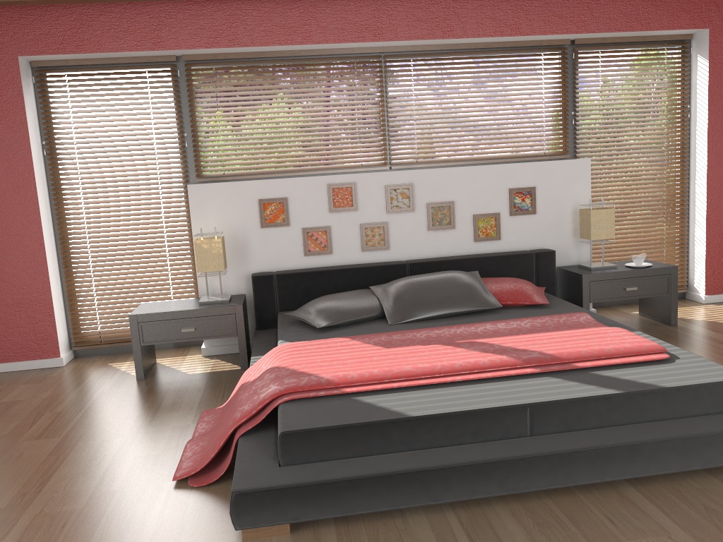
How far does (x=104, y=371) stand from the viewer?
165 inches

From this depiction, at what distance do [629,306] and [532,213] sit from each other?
4.07 ft

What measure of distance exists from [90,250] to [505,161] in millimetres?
3142

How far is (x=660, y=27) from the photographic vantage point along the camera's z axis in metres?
4.64

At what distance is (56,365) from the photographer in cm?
438

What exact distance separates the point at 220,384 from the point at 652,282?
9.76ft

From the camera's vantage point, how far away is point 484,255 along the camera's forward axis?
443 centimetres

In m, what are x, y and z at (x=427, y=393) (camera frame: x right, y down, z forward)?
(0.26, 0.49, 2.49)

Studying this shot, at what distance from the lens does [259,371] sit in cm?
307

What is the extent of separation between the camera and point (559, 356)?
2.71 metres

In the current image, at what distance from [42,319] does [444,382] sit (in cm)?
310

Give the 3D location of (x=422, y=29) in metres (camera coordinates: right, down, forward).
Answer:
(0.43, -1.70, 4.41)

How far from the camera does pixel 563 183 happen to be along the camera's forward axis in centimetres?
460

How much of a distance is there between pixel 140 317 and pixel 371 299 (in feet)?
4.73

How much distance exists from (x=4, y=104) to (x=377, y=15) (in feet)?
8.41

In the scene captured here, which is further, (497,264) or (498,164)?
(498,164)

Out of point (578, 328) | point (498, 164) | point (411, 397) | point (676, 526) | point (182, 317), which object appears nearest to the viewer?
point (676, 526)

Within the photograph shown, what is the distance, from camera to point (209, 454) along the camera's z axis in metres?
2.55

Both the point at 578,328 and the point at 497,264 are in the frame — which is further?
the point at 497,264

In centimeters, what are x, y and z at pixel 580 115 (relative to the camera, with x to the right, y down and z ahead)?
(169, -120, 482)

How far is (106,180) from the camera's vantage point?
14.6 feet

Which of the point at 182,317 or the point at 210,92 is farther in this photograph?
the point at 210,92

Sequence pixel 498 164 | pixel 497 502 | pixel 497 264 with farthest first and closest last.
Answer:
pixel 498 164 > pixel 497 264 > pixel 497 502
